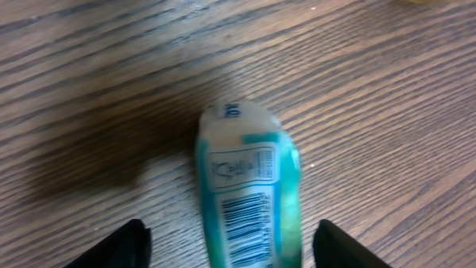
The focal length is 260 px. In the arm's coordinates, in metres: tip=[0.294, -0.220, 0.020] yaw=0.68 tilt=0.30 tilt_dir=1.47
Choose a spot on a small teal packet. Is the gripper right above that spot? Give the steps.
Small teal packet: pixel (248, 162)
Where the gripper would land: (220, 234)
Error right in the image ≈ 0.003 m
Error up in the image ≈ 0.035 m
Image right, in the arm's axes = (cos(yaw), sin(yaw)) = (cos(0.68), sin(0.68)) = (0.778, 0.629)
Image up, in the arm's axes = (-sin(yaw), cos(yaw)) = (-0.629, 0.778)
Move = error right * image right + error up * image up = 0.003 * (0.778, 0.629) + 0.035 * (-0.629, 0.778) = (-0.020, 0.029) m
New position = tip + move = (0.294, -0.220) + (-0.020, 0.029) = (0.274, -0.191) m
Distance to move = sqrt((-0.020)^2 + 0.029^2) = 0.035 m
Lined up (within 0.02 m)? 0.035 >= 0.02, so no
